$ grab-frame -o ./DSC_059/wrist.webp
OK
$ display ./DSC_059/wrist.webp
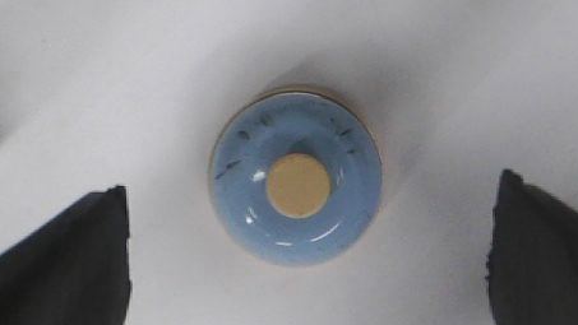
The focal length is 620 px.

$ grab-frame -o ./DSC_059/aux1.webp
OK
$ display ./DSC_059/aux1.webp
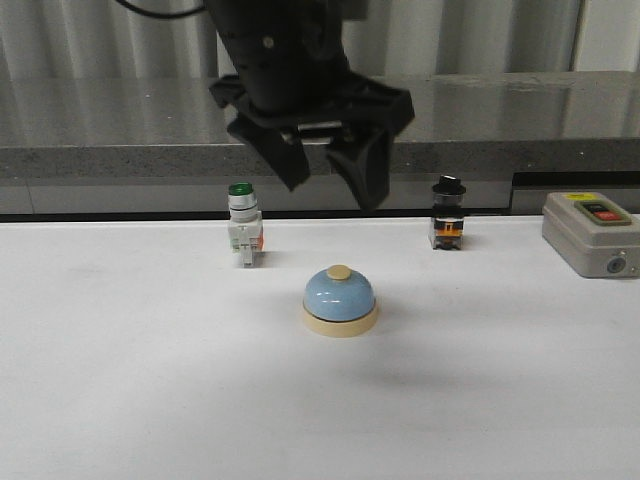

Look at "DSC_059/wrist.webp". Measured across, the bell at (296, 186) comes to 5.5 centimeters.
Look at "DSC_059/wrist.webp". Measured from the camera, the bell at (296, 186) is 19.1 centimeters away.
